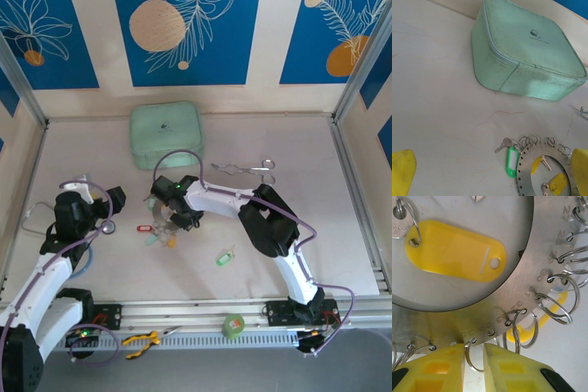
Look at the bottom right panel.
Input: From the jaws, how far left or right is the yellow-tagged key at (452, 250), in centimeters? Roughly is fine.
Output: left by 1
